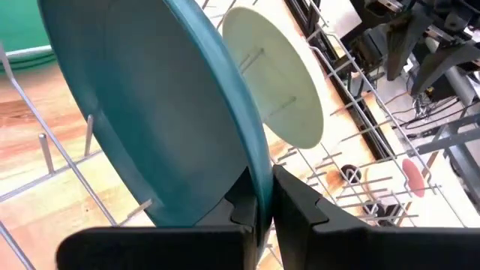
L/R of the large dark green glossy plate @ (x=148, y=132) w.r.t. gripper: Left.
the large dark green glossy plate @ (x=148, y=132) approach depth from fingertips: 2.3 inches.
